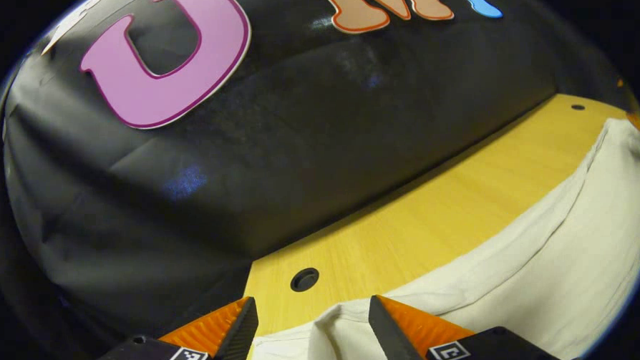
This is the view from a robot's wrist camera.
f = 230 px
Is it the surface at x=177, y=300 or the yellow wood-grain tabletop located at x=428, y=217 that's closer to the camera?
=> the yellow wood-grain tabletop located at x=428, y=217
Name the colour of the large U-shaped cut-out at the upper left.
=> The large U-shaped cut-out is pinkish purple with a darker outline.
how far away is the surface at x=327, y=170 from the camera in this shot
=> roughly 372 millimetres
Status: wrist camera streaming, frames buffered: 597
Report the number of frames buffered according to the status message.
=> The status message says 597 frames are buffered.
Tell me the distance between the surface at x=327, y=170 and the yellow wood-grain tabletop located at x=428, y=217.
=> roughly 180 millimetres
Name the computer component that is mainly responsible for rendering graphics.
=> The GPU (graphics processing unit)
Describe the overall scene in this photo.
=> A gripper with two dark-edged fingers reaches over a table that has a pale cloth spread across part of it. Behind the table hangs a dark sheet decorated with colourful cut-out shapes that look like letters.
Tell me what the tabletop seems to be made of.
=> The tabletop seems to be made of wood or a wood-grain laminate.
